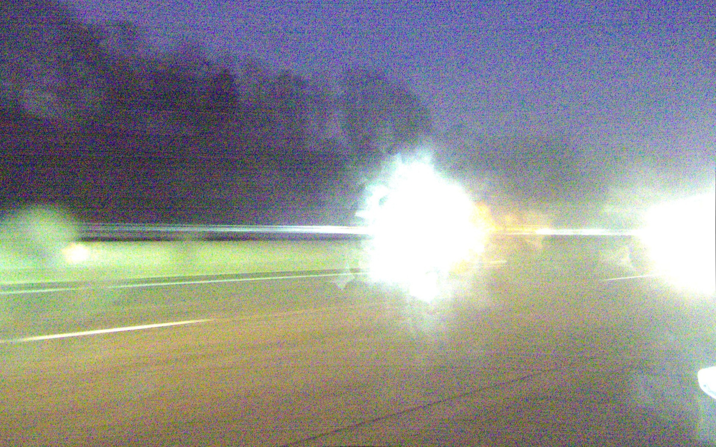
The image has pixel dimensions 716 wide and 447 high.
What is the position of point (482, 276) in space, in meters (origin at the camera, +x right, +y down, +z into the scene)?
(3.45, 1.39, 10.43)

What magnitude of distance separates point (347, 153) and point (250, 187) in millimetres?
25122

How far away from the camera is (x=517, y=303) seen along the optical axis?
23.3 feet

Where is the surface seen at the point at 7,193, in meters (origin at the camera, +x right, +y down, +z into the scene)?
(-28.65, -2.53, 29.75)

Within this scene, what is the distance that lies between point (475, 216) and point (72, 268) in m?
30.2

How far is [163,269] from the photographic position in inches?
386

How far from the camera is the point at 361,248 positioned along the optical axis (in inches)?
515

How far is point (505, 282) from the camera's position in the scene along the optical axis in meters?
9.41

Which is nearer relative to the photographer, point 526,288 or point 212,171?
point 526,288

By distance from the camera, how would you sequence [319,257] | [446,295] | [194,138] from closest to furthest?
[446,295] → [319,257] → [194,138]

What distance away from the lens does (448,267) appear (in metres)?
12.7

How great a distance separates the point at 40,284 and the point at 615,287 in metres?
14.0

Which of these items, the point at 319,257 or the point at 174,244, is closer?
the point at 174,244

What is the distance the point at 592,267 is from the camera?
44.3 ft

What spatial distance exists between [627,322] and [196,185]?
42273mm

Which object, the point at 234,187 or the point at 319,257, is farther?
the point at 234,187

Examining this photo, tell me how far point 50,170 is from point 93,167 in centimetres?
462

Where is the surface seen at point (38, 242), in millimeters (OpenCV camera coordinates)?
(-7592, 374, 8658)

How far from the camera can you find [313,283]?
8.91 metres

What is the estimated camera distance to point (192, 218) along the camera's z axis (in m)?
34.2

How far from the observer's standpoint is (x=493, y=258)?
53.6 ft

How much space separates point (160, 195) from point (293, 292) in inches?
1363

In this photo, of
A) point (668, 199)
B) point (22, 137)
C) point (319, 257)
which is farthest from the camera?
point (22, 137)
